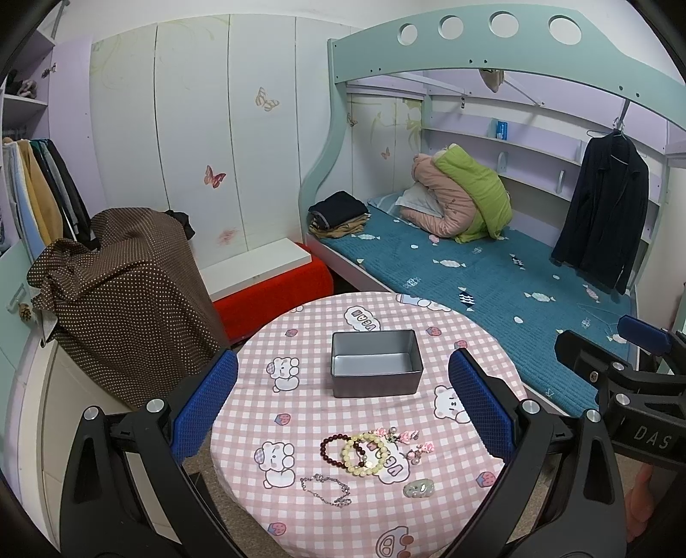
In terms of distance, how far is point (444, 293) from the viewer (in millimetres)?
1053

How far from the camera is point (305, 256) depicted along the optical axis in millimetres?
1425

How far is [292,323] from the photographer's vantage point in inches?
22.28

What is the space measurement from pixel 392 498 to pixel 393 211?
1.713 meters

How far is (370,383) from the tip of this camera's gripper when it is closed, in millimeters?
286

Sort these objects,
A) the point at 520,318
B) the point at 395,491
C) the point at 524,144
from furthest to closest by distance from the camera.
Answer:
the point at 524,144
the point at 520,318
the point at 395,491

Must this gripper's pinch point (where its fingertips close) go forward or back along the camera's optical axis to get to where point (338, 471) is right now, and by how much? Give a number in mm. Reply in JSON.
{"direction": "forward", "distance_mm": 170}

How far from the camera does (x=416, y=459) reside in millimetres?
304

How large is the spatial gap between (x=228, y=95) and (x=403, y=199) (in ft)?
4.058

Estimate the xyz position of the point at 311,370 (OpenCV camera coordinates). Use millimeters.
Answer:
(-58, 172, 460)

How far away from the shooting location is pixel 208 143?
1.106 m

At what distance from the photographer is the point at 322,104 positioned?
1.354 meters

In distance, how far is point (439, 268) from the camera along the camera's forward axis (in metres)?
1.228

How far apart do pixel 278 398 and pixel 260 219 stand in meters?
1.271

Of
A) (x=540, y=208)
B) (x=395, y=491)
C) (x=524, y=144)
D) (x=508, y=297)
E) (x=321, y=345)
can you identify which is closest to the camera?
(x=395, y=491)

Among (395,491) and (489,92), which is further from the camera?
(489,92)

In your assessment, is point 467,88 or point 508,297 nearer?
point 508,297

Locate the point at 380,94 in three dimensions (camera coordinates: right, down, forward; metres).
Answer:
(0.258, -1.258, 1.500)

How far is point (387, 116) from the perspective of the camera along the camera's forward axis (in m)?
1.642

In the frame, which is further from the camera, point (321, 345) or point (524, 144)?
point (524, 144)

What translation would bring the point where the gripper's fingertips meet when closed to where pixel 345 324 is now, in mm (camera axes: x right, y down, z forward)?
(6, 68, 429)

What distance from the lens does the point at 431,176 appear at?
145.0cm

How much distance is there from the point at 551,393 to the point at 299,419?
2.593 feet

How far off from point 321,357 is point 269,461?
0.223 m

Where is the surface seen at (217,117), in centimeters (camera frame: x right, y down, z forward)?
(-64.6, -81.8, 106.8)

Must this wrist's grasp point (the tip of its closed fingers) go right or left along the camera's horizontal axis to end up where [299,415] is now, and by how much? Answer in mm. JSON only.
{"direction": "left", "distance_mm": 70}

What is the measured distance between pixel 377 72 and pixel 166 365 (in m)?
1.524
